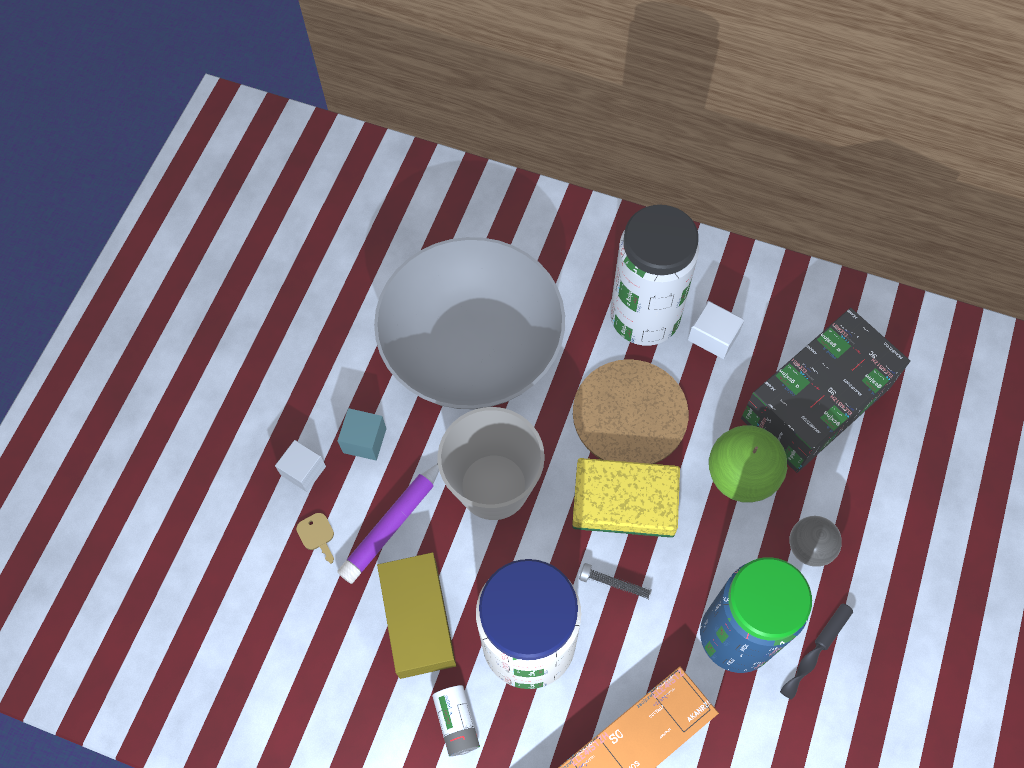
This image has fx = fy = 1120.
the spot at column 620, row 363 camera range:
103.7 cm
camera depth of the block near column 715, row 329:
102.0 cm
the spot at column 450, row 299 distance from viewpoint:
106.2 cm
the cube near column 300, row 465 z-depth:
97.7 cm
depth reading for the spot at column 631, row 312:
99.3 cm
